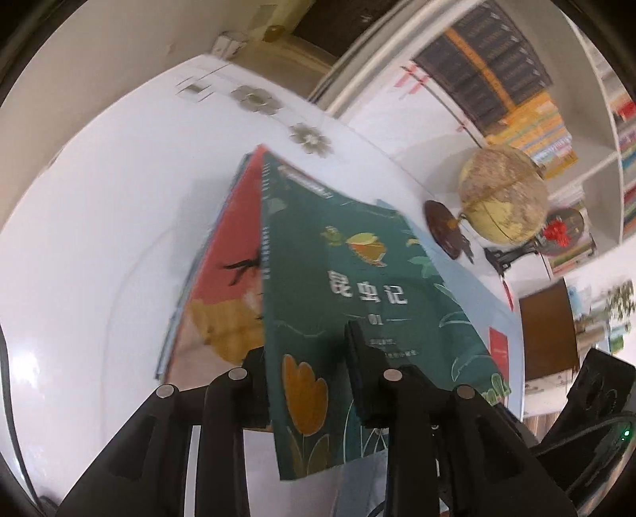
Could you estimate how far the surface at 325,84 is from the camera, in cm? 161.8 centimetres
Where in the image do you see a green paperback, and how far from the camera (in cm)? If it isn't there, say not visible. 356,259, 18.0 centimetres
